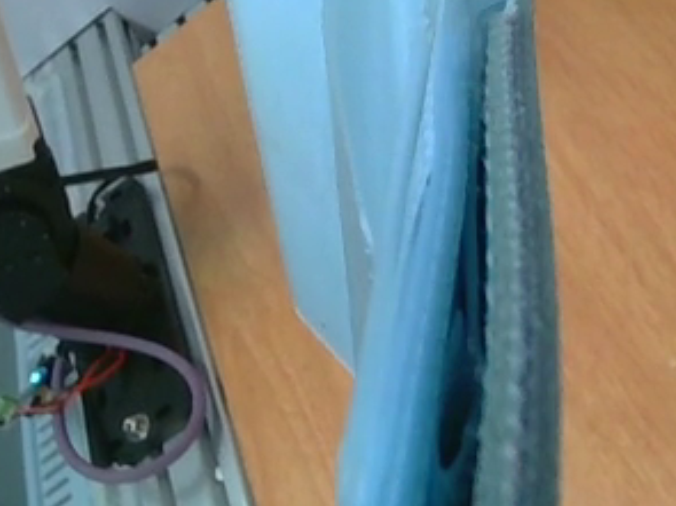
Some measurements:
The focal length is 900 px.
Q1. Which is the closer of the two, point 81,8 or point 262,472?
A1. point 262,472

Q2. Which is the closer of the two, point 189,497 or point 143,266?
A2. point 189,497

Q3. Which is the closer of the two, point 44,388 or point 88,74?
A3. point 44,388

